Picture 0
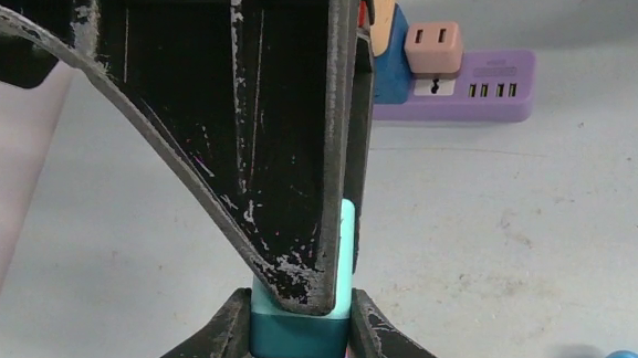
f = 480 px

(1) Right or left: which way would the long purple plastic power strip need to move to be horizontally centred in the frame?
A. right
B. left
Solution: B.
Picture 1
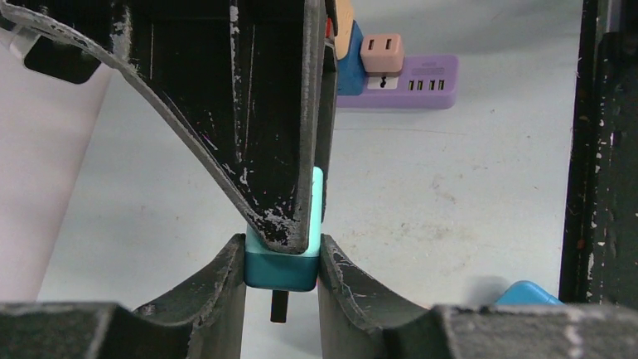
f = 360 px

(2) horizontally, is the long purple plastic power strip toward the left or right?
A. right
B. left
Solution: A.
